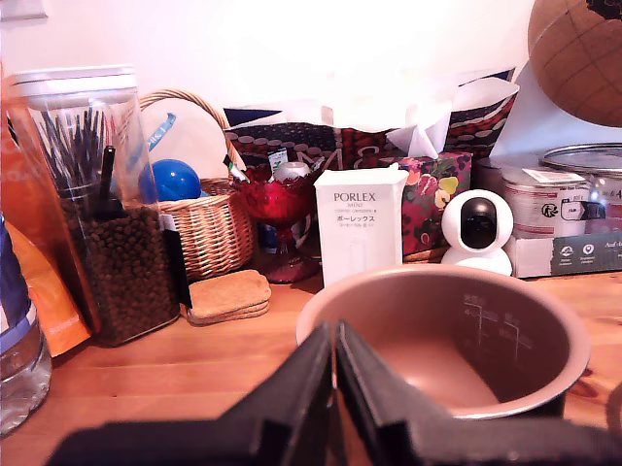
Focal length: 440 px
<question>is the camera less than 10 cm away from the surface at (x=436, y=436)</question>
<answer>yes</answer>
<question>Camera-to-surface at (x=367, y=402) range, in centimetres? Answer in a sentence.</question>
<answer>I'd estimate 8.5 cm.</answer>
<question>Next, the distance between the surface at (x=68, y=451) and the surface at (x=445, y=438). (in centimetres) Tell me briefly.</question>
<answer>roughly 4.6 cm</answer>
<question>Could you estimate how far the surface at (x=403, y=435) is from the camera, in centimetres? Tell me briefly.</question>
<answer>5.7 cm, roughly.</answer>
